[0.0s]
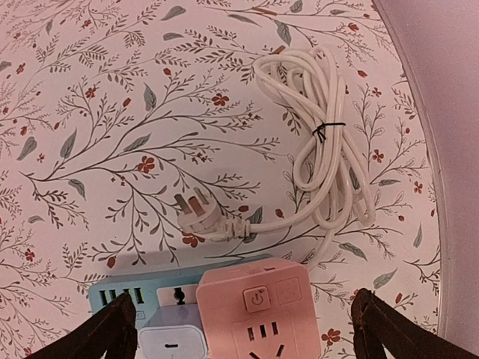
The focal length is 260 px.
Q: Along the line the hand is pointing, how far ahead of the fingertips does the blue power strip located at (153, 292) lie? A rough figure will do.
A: 6 cm
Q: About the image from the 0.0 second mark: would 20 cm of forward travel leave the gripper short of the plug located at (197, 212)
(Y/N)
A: N
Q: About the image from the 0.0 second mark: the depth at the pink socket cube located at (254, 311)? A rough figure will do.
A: 12 cm
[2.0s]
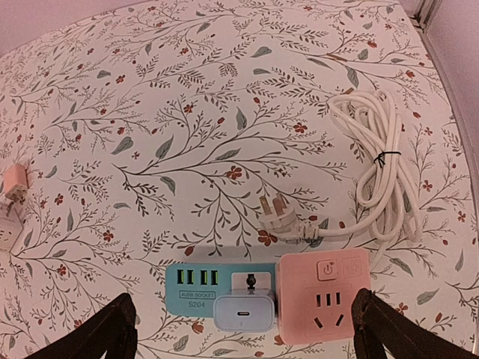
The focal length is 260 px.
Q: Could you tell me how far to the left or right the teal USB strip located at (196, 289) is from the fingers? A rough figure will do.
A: left 4 cm
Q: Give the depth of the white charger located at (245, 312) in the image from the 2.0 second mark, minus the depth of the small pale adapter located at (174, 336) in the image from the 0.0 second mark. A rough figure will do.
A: 3 cm
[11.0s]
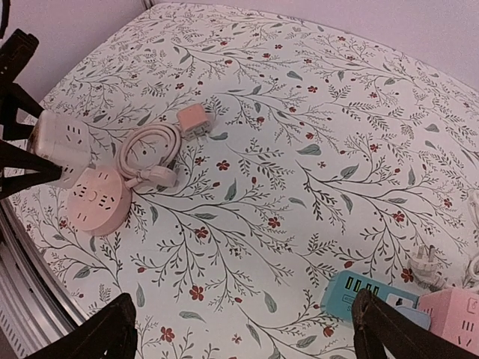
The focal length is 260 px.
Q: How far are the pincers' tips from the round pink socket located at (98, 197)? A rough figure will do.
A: 29 cm
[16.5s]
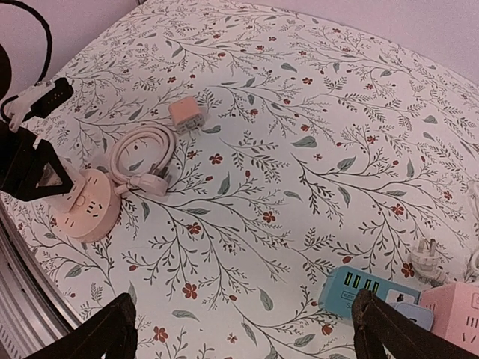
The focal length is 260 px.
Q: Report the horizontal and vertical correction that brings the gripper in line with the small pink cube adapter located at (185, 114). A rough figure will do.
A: left 8 cm; up 2 cm
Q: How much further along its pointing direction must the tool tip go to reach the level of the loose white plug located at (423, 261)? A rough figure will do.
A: 9 cm
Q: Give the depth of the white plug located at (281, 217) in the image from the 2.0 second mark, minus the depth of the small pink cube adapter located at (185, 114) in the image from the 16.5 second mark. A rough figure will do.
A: -12 cm
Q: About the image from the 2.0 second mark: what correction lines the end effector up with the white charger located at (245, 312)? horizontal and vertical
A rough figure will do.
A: right 0 cm; down 6 cm
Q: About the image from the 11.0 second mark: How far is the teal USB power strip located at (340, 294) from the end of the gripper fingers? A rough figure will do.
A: 17 cm
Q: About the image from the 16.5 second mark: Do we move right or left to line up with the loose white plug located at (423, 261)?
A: right
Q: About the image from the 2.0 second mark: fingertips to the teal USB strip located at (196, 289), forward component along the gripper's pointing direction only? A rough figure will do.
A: 8 cm
